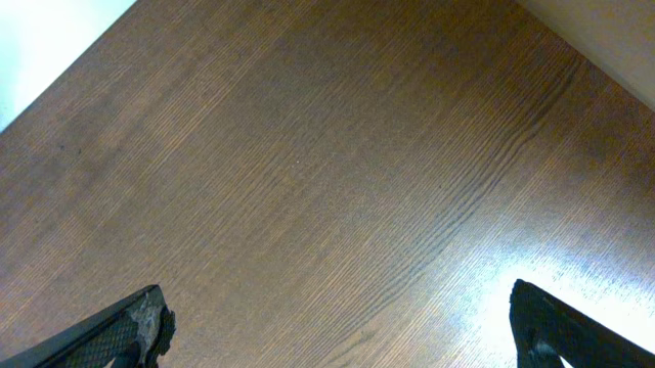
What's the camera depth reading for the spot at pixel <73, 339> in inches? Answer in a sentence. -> That's 2.5 inches.
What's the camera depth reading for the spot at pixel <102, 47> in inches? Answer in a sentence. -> That's 14.0 inches.
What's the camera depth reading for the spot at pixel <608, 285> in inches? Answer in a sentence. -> That's 13.1 inches.
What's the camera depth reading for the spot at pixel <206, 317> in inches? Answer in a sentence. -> That's 12.7 inches.
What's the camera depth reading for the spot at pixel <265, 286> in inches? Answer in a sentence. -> That's 12.9 inches.
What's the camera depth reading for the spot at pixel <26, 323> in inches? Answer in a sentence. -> That's 12.6 inches.
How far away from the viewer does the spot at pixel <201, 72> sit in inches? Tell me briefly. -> 13.9 inches.
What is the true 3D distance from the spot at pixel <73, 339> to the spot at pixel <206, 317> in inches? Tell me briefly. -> About 11.3 inches apart.
